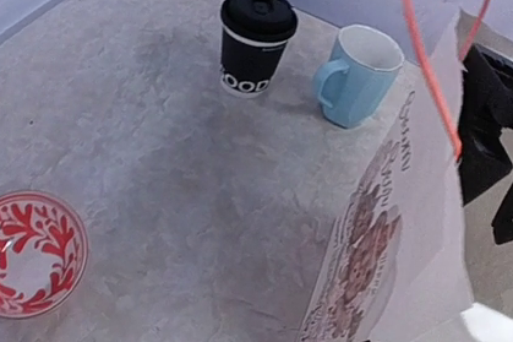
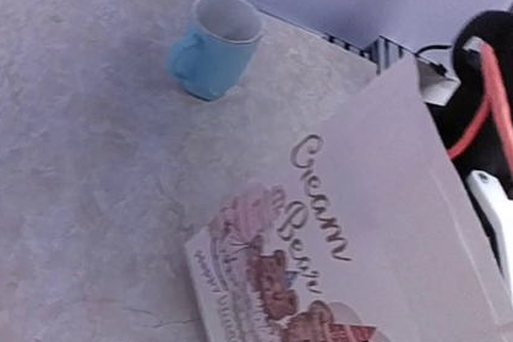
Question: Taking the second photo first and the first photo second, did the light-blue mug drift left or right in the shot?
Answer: right

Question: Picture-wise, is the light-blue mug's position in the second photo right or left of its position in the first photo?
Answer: left

